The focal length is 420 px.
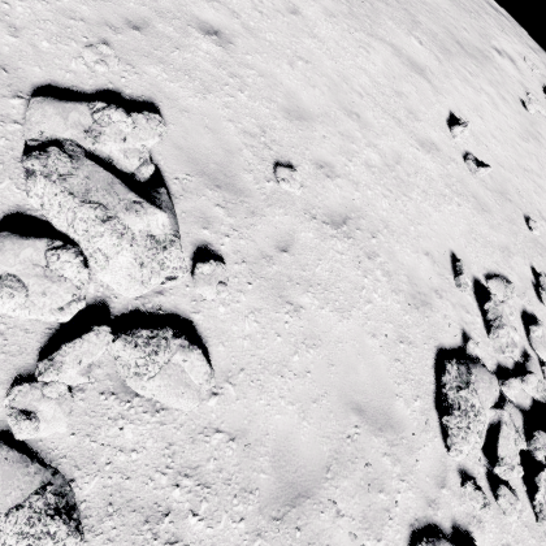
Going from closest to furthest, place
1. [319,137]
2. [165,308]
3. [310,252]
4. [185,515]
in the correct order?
[185,515], [165,308], [310,252], [319,137]

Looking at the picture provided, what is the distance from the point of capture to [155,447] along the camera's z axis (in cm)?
432

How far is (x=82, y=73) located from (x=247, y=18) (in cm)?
414

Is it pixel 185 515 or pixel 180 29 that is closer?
pixel 185 515

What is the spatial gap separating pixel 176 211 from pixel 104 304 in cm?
157

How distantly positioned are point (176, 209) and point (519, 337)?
812 centimetres

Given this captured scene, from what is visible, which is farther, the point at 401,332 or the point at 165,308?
the point at 401,332

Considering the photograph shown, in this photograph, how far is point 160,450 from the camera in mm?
4337

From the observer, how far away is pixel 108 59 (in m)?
5.59

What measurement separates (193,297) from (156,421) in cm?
144

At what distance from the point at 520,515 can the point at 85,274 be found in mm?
7541

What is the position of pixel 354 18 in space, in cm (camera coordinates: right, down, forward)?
(215, -677, 1045)

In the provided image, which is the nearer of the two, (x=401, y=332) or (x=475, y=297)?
(x=401, y=332)

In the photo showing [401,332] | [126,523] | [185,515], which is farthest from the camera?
[401,332]

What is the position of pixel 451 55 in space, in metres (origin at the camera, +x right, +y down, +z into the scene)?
(5.92, -7.26, 13.21)

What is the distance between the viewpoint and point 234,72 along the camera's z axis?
278 inches

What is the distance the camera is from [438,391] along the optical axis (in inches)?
283

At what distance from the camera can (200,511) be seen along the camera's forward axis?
4.37 metres

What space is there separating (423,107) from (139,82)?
26.0 feet

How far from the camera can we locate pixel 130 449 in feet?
13.7

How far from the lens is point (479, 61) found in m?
14.4

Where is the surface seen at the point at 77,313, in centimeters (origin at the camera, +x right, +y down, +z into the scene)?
(-201, 40, 430)

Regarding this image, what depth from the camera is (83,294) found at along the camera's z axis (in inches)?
167
